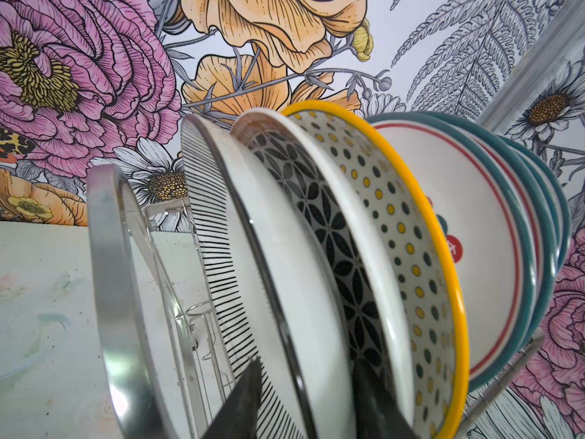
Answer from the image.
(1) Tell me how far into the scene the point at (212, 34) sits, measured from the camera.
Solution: 34.5cm
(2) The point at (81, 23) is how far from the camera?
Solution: 32.9cm
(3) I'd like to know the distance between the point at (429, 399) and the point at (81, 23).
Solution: 48.6cm
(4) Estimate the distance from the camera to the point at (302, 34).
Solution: 35.1cm
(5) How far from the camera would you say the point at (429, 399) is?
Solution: 8.9cm
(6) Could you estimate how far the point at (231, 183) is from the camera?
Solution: 7.6cm
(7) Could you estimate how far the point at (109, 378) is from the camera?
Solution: 8.3cm
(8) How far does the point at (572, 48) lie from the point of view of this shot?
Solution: 34.9cm
